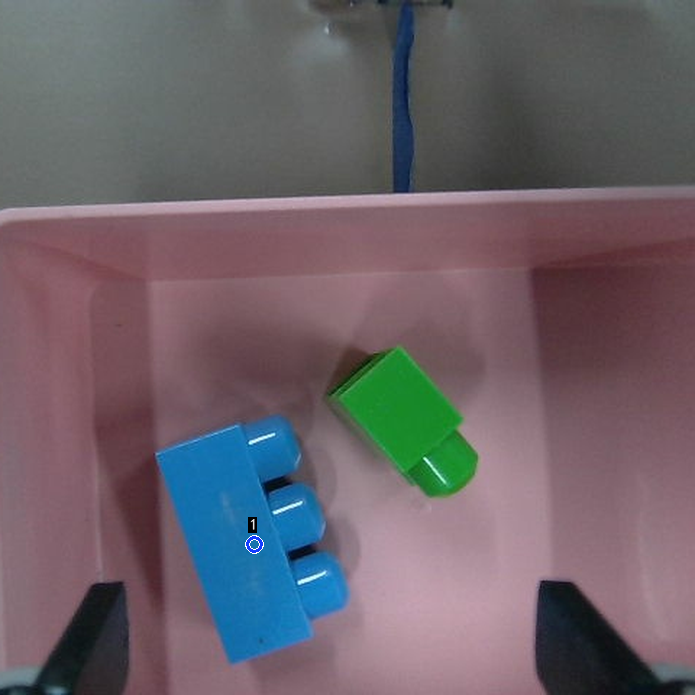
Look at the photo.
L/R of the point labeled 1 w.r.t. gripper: left
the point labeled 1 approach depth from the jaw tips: 11.8 cm
